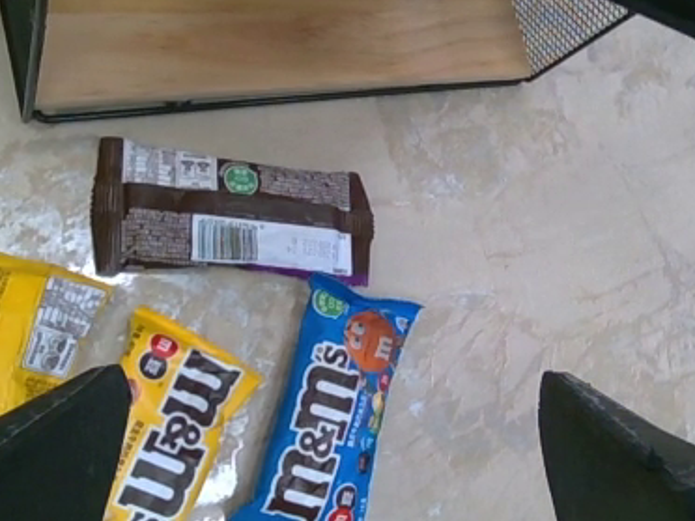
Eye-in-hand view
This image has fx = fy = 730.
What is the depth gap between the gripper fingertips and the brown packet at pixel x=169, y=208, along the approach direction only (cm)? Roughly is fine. The brown packet at pixel x=169, y=208 is 16 centimeters ahead.
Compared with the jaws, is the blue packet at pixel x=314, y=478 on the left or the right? Left!
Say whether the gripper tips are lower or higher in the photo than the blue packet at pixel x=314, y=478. In the photo, the gripper tips appear higher than the blue packet at pixel x=314, y=478.
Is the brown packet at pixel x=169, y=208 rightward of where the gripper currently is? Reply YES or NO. NO
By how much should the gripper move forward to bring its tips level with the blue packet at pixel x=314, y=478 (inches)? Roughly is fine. 3 inches.
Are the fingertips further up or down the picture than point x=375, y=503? The fingertips are further up in the picture.
